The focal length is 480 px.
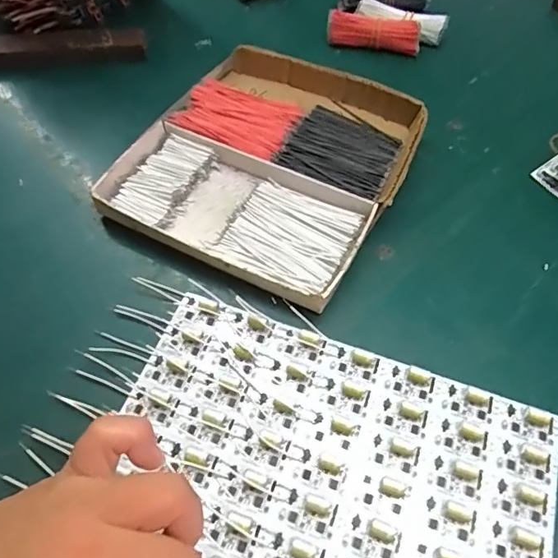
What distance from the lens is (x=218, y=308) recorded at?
32.0cm

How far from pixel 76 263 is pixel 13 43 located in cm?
26.9

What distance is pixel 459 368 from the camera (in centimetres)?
30.6

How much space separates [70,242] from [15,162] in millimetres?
96

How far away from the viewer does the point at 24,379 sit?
0.973 feet

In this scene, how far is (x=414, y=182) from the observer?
14.89 inches

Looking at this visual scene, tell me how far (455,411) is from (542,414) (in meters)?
0.049

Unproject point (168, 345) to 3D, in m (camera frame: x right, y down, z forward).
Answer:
(-0.071, 0.043, 0.308)

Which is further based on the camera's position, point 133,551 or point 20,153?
point 20,153

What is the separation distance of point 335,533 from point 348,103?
1.102 ft

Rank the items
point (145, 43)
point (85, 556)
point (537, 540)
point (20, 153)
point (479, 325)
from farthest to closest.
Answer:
point (145, 43) > point (20, 153) > point (479, 325) > point (537, 540) > point (85, 556)

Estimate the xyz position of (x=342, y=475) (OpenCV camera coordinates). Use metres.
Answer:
(0.035, 0.108, 0.265)

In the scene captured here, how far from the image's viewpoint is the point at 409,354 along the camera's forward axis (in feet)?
1.016

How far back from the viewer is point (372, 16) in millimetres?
463

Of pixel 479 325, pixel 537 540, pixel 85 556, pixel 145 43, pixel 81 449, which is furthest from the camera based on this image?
pixel 145 43

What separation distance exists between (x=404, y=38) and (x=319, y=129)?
149 mm

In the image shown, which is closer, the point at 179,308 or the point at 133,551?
the point at 133,551

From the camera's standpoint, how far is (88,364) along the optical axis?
298 mm

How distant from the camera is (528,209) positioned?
0.371 m

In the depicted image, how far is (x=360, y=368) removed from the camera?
299 millimetres

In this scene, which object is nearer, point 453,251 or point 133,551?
point 133,551

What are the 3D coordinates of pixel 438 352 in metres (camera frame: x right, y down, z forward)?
(0.103, 0.048, 0.311)

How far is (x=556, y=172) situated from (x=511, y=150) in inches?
1.72
